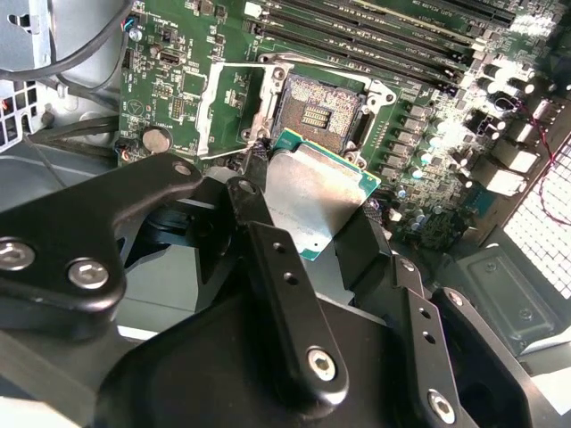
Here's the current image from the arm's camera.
From this vantage point, how far off is the thin silver cpu cover near column 207, row 107?
A) 0.145 metres B) 0.081 metres C) 0.261 metres D) 0.045 metres
C) 0.261 metres
Is the point at column 367, row 273 farther from the camera than the point at column 552, row 336, or is it the other way around?
A) the point at column 552, row 336 B) the point at column 367, row 273
A) the point at column 552, row 336
Looking at this photo, what's the depth of the small square silvery cpu near column 311, row 195?
A) 0.144 metres B) 0.265 metres
A) 0.144 metres
Is the point at column 553, row 297 in front of the point at column 455, row 228, as seen from the camera?
A) Yes B) No
A) Yes
I'd like the distance from the camera to the point at column 149, row 95.
A) 0.707 metres B) 0.257 metres C) 0.426 metres
B) 0.257 metres
